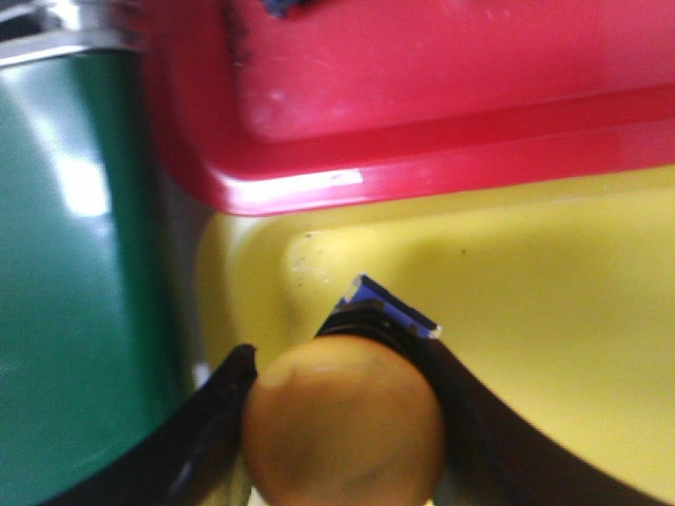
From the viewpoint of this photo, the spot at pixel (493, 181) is 156 mm away.
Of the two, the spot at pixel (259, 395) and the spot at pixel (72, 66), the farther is the spot at pixel (72, 66).
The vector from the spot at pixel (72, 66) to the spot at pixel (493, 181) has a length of 117 mm.
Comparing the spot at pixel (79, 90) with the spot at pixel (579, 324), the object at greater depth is the spot at pixel (579, 324).
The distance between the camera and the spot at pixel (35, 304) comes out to 137 mm.
